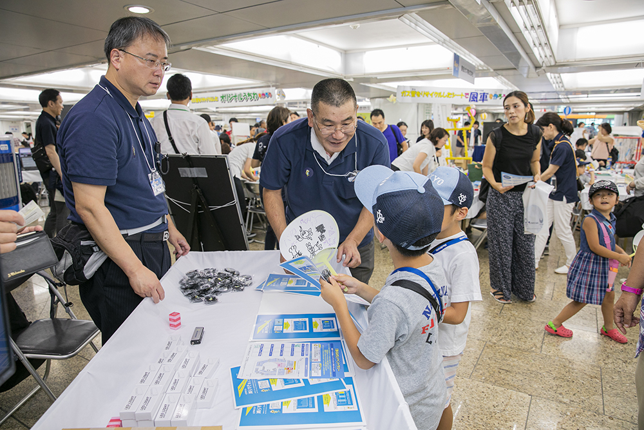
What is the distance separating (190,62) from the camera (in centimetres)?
668

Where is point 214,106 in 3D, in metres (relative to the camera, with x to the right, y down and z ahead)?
(-2.60, -2.63, 9.23)

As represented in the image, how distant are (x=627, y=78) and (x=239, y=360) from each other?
13007 millimetres

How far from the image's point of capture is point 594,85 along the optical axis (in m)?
10.7

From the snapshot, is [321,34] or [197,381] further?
[321,34]

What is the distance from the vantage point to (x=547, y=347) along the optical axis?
8.46 ft

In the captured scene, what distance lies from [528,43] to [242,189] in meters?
4.41

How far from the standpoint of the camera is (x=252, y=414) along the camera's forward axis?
33.9 inches

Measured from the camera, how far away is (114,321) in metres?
1.43

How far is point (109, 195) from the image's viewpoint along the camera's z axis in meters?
1.33

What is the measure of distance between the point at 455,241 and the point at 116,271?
1.26 m

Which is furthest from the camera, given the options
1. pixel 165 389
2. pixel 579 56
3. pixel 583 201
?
pixel 579 56

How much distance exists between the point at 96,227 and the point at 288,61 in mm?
6427

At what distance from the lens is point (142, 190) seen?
1.40 meters

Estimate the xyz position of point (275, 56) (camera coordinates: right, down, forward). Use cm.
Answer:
(-85, -288, 691)

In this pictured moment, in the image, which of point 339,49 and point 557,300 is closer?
point 557,300

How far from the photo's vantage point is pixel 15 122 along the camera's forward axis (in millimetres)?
21922

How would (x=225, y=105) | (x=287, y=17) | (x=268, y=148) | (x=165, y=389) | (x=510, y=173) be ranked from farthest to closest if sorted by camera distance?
(x=225, y=105) > (x=287, y=17) > (x=510, y=173) > (x=268, y=148) > (x=165, y=389)

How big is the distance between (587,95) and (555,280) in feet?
34.2

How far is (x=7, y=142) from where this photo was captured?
2602mm

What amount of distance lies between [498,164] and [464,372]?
5.67 feet

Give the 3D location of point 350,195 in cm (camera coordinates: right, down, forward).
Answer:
(13, -9, 182)

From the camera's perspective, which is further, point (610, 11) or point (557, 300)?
point (610, 11)
